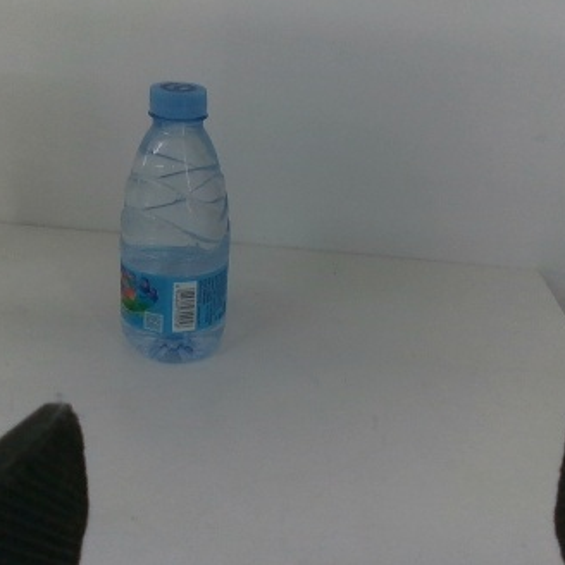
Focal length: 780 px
- how much do i slide the jaws over and up or down so they're lined up on the cap located at x=176, y=99
Answer in millimetres. No need to be exact. Positive means right and up.
= -65, 3
- Find the depth of the cap located at x=176, y=99. Answer in millimetres. No need to be exact.
= 423
